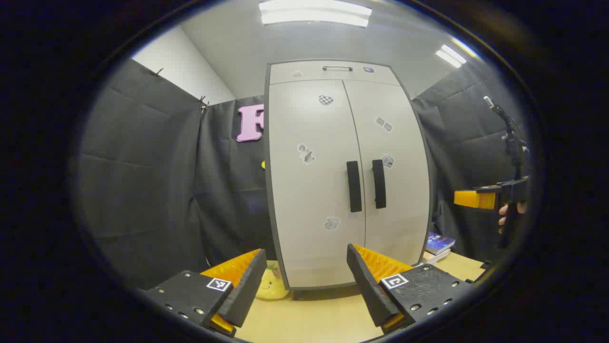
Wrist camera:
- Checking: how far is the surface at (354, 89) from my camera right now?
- ~0.406 m
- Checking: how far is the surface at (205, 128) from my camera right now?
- ~0.837 m
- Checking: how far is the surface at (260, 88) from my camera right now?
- ~1.979 m
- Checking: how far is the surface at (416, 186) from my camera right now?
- ~0.378 m
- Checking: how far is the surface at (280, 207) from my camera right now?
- ~0.391 m
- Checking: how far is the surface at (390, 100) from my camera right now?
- ~0.400 m
